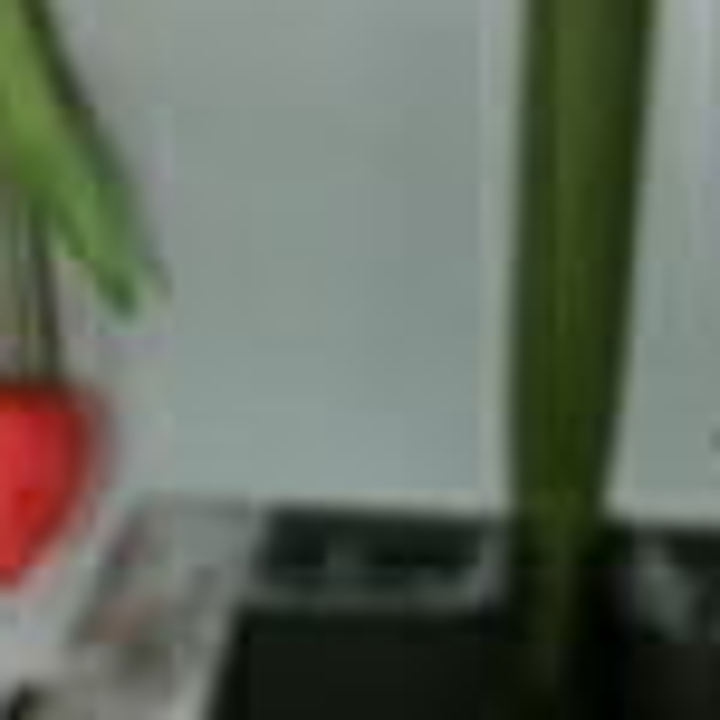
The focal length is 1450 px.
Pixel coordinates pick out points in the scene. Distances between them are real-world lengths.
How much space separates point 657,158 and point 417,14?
2.31 inches

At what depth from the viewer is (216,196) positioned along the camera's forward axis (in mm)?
321

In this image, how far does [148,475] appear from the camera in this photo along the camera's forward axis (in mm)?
344

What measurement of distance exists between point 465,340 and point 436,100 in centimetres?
5.3

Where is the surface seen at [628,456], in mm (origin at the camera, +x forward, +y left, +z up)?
(331, -62, -22)

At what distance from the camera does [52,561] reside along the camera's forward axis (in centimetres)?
35.4

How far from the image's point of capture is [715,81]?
30.3cm

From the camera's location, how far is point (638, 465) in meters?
0.332

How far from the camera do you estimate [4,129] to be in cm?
30.2

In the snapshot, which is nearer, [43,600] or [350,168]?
[350,168]

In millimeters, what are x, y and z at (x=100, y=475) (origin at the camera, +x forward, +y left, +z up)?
(345, 60, -27)

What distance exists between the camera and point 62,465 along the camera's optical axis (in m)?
0.317

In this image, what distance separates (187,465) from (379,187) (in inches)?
3.17

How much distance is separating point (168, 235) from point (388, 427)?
2.56 inches

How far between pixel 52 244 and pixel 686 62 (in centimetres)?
14.3

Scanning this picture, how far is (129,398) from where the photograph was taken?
33.9 centimetres

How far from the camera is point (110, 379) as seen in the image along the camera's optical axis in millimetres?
337

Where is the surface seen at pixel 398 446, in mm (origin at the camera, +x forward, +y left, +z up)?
(336, -9, -20)

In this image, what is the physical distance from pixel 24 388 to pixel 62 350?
19mm
